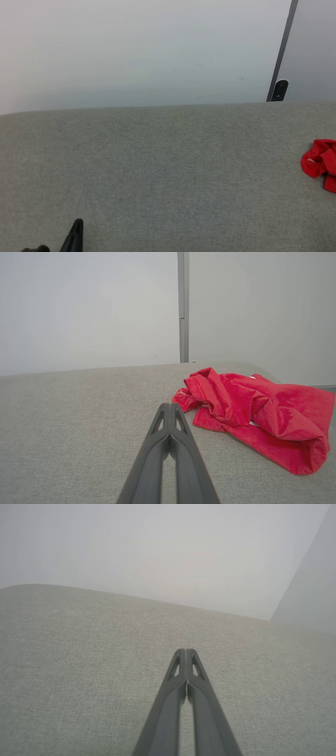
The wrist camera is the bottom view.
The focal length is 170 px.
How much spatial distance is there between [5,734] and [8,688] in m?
0.055

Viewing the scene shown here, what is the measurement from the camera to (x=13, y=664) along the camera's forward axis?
23.3 cm

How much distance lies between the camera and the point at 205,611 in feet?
1.497

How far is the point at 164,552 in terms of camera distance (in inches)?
23.80

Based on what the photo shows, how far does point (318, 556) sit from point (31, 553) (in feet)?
3.610

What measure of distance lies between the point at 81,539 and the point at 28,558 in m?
0.204

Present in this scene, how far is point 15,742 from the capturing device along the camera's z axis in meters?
0.167

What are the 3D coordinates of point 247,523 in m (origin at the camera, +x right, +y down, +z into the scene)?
(0.270, -0.363, 0.543)

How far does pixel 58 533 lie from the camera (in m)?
0.577

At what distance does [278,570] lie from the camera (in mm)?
627

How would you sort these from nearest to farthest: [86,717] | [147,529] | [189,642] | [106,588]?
[86,717]
[189,642]
[147,529]
[106,588]

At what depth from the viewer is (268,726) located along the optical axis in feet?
0.684

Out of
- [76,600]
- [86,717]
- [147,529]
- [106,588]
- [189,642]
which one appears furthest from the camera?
[106,588]

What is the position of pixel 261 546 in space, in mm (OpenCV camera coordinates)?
(341, -307, 579)

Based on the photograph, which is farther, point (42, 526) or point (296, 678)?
point (42, 526)

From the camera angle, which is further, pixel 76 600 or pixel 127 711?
pixel 76 600

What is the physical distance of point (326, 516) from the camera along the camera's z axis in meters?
0.547

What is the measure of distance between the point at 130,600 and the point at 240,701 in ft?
1.127

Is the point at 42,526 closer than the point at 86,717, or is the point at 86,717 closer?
the point at 86,717

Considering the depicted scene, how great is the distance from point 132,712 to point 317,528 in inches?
32.08

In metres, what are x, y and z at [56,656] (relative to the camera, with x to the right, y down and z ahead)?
(-0.152, 0.036, 0.252)

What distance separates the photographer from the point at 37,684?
214 millimetres

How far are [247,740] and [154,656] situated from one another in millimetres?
166
